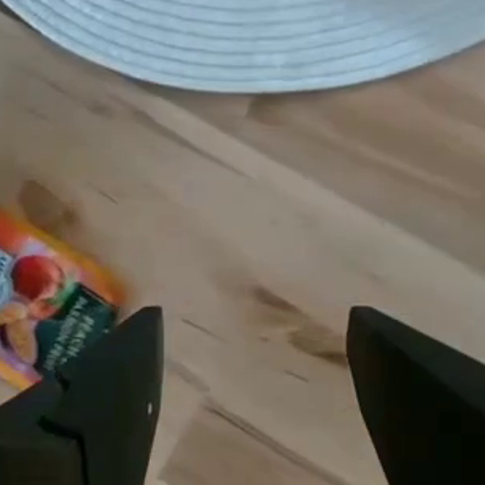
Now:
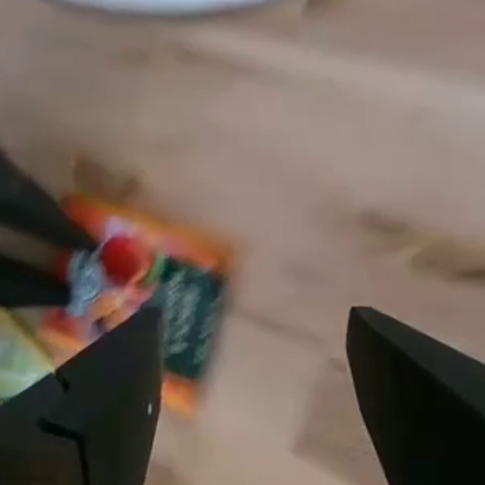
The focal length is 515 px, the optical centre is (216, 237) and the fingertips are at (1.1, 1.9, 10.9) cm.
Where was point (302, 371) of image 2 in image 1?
[180, 408]
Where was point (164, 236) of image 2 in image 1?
[75, 266]
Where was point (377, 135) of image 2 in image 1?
[280, 228]
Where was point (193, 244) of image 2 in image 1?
[98, 279]
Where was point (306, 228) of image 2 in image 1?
[202, 287]
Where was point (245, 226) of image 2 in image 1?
[151, 274]
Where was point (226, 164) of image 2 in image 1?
[150, 219]
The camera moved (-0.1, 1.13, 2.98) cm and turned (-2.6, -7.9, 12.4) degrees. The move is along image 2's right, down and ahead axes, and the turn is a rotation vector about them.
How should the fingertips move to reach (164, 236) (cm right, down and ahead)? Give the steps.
In image 1: (75, 266)
Lens distortion: small
Corrected for the turn = (75, 266) rotated by (2.6, 7.9, -12.4) degrees = (155, 263)
Disparity in y = 263 - 236 = 27 px
Pixels from centre = 263 - 237 = 26 px
Depth = (focal length * move down - pixels from centre * move ahead) / disparity = (515 * 1.13 - 26 * 2.98) / 27 = (581.95 - 77.48) / 27 = 504.47 / 27 = 18.7 cm
Right of the camera = (x - centre x) * depth / focal length = (164 - 216) * 18.7 / 515 = -1.9 cm
Down from the camera = (y - centre y) * depth / focal length = (236 - 237) * 18.7 / 515 = 0.0 cm
From the fingertips = (right, down, depth) - fingertips = (-1.9, 0.0, 18.7) - (1.1, 1.9, 10.9) = (-3.0, -1.9, 7.8) cm
Between the fingers? no
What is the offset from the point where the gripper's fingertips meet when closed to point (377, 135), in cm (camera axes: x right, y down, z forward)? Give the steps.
In image 1: (280, 228)
Lens distortion: small
Corrected for the turn = (280, 228) rotated by (2.6, 7.9, -12.4) degrees = (347, 182)
Disparity in y = 182 - 135 = 47 px
Pixels from centre = 182 - 237 = -55 px
Depth = (focal length * move down - pixels from centre * move ahead) / disparity = (515 * 1.13 - (-55) * 2.98) / 47 = (581.95 - (-163.9)) / 47 = 745.85 / 47 = 15.9 cm
Right of the camera = (x - centre x) * depth / focal length = (377 - 216) * 15.9 / 515 = 5.0 cm
Down from the camera = (y - centre y) * depth / focal length = (135 - 237) * 15.9 / 515 = -3.1 cm
From the fingertips = (right, down, depth) - fingertips = (5.0, -3.1, 15.9) - (1.1, 1.9, 10.9) = (3.9, -5.0, 5.0) cm
Between the fingers? no
